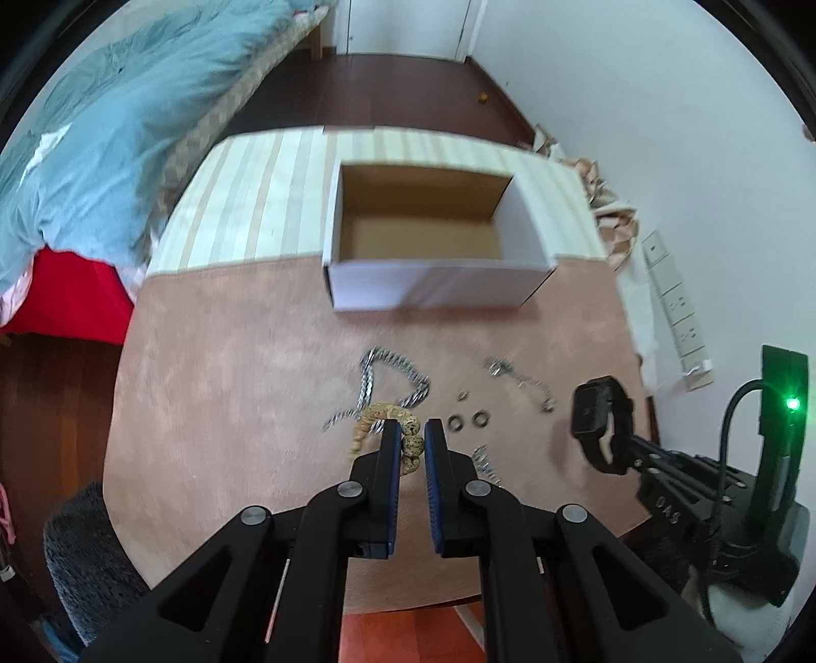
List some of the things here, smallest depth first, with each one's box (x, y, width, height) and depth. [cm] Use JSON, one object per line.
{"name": "silver chain necklace", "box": [471, 445, 31, 42], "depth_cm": 24.0}
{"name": "silver ring", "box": [447, 414, 17, 18], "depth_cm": 24.8}
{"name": "silver ring", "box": [472, 410, 18, 18], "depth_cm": 25.2}
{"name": "silver chain necklace", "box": [323, 346, 107, 86], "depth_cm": 25.6}
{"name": "silver chain necklace", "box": [484, 358, 71, 55], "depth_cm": 27.1}
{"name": "white cardboard box", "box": [323, 162, 232, 149], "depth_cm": 30.2}
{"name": "striped cloth", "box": [147, 127, 459, 150], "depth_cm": 30.7}

